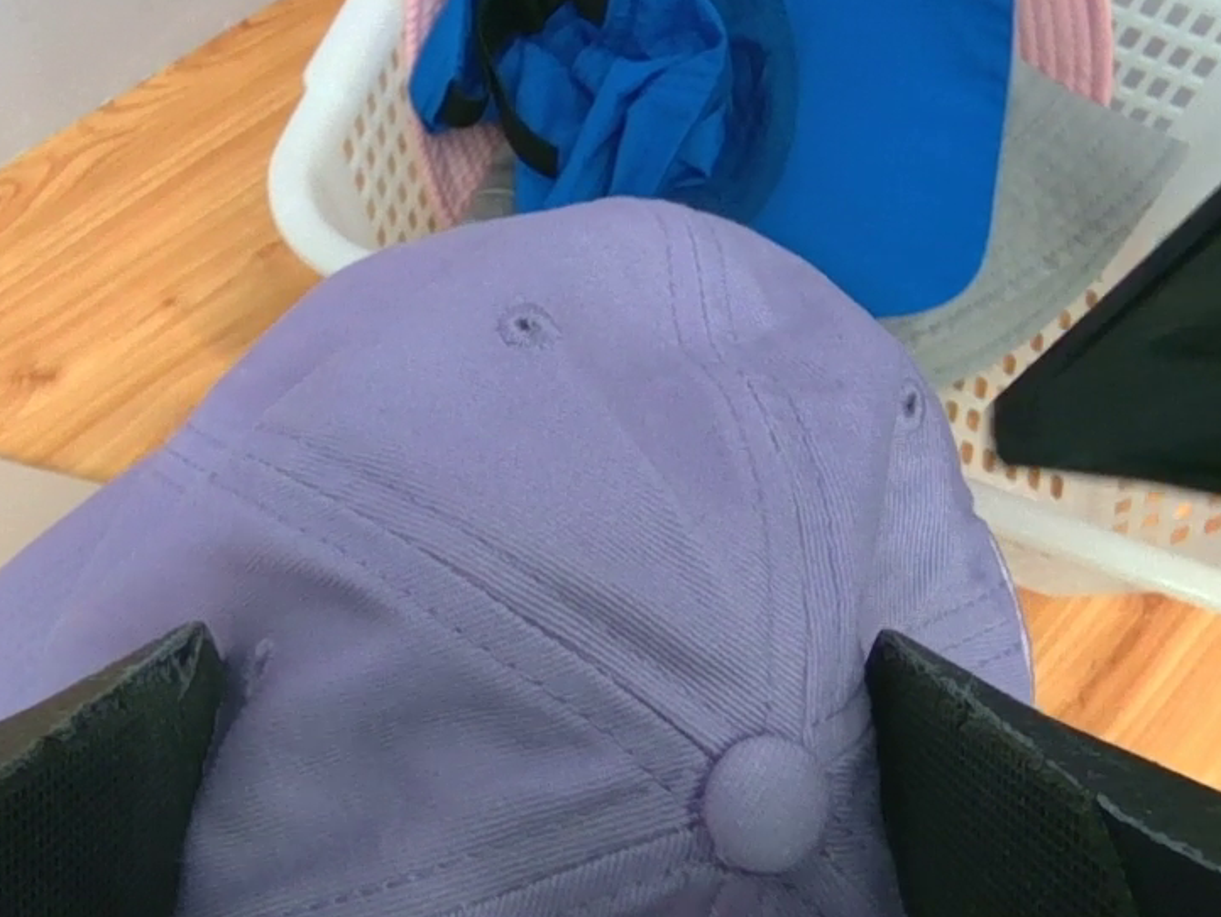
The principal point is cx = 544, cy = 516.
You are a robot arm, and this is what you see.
Q: Report x, y, z in inches for the top button, relative to the camera, with axes x forward, y right, z down.
A: 5.0, 1.0, 1.3
Q: Could you estimate the x, y, z coordinates of the crown relative to the camera? I'd like them in inches, and the axes are x forward, y right, z down.
A: 5.3, 0.0, 0.1
